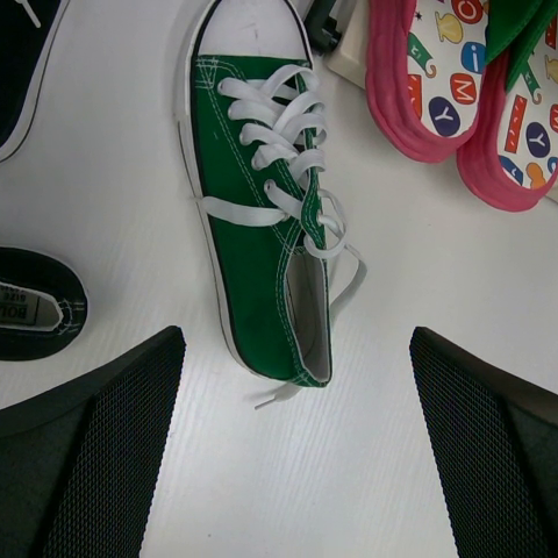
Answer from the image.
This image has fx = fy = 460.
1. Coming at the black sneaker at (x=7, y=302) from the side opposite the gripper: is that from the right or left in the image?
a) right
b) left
b
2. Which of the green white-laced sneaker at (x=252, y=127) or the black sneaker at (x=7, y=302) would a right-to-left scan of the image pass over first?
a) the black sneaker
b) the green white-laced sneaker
b
